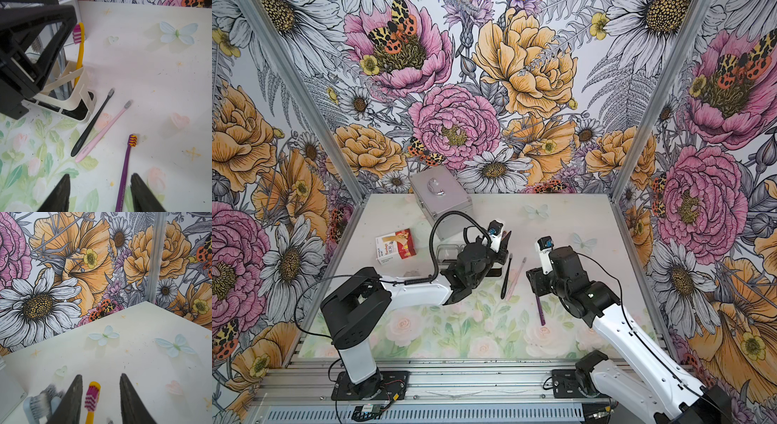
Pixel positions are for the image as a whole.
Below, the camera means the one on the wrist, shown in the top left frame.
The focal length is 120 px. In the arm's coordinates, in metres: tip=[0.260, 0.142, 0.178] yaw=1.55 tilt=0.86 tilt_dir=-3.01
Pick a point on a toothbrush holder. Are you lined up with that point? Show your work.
Toothbrush holder: at (74, 92)
Where the gripper would land, going straight down: (114, 168)
Error right in the picture ~ -0.057 m
Error up in the picture ~ 0.115 m
Picture right, in the arm's axes = (cos(yaw), sin(yaw)) = (cos(1.55), sin(1.55)) = (0.021, 1.000)
Picture up, in the arm's axes = (-sin(yaw), cos(yaw)) = (-1.000, 0.021)
Move = error right * picture right + error up * picture up = -0.057 * (0.021, 1.000) + 0.115 * (-1.000, 0.021) = (-0.116, -0.055) m
Target = tip + move = (0.260, 0.142) + (-0.116, -0.055) = (0.144, 0.087) m
Length of the move = sqrt((-0.116)**2 + (-0.055)**2) = 0.128 m
Lined up (within 0.02 m)? 0.128 >= 0.02, so no
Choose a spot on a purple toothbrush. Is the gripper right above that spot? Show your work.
Purple toothbrush: at (126, 161)
Where the gripper would land, going straight down: (114, 168)
Error right in the picture ~ 0.026 m
Error up in the picture ~ 0.013 m
Picture right, in the arm's axes = (cos(yaw), sin(yaw)) = (cos(1.55), sin(1.55)) = (0.021, 1.000)
Picture up, in the arm's axes = (-sin(yaw), cos(yaw)) = (-1.000, 0.021)
Move = error right * picture right + error up * picture up = 0.026 * (0.021, 1.000) + 0.013 * (-1.000, 0.021) = (-0.012, 0.026) m
Target = tip + move = (0.260, 0.142) + (-0.012, 0.026) = (0.248, 0.168) m
Length of the move = sqrt((-0.012)**2 + 0.026**2) = 0.029 m
Lined up (within 0.02 m)? 0.029 >= 0.02, so no
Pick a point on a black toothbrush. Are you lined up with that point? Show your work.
Black toothbrush: at (91, 123)
Where the gripper would land, going straight down: (114, 168)
Error right in the picture ~ -0.053 m
Error up in the picture ~ 0.094 m
Picture right, in the arm's axes = (cos(yaw), sin(yaw)) = (cos(1.55), sin(1.55)) = (0.021, 1.000)
Picture up, in the arm's axes = (-sin(yaw), cos(yaw)) = (-1.000, 0.021)
Move = error right * picture right + error up * picture up = -0.053 * (0.021, 1.000) + 0.094 * (-1.000, 0.021) = (-0.095, -0.051) m
Target = tip + move = (0.260, 0.142) + (-0.095, -0.051) = (0.165, 0.091) m
Length of the move = sqrt((-0.095)**2 + (-0.051)**2) = 0.108 m
Lined up (within 0.02 m)? 0.108 >= 0.02, so no
